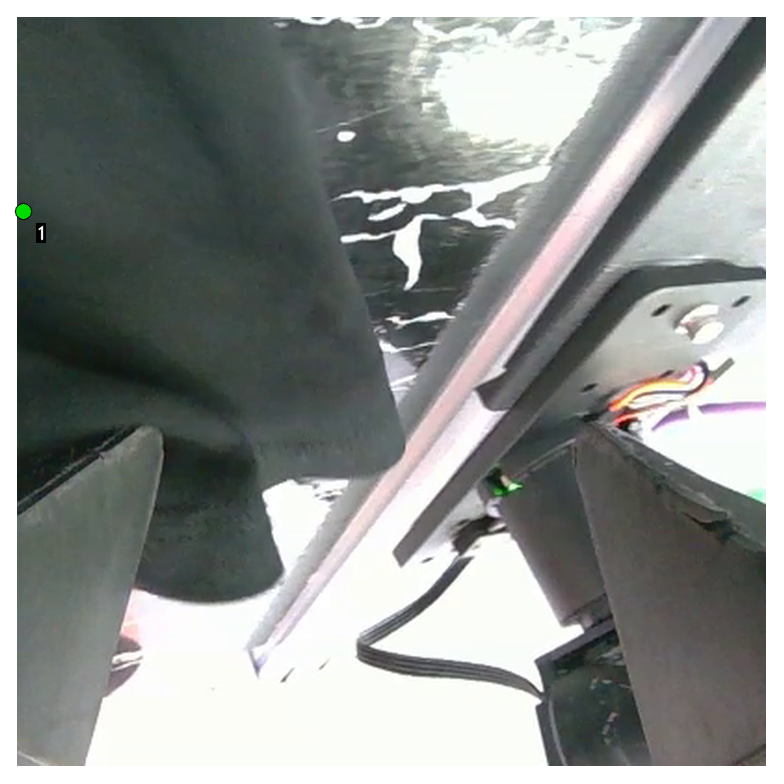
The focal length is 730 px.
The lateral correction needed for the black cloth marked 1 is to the left.
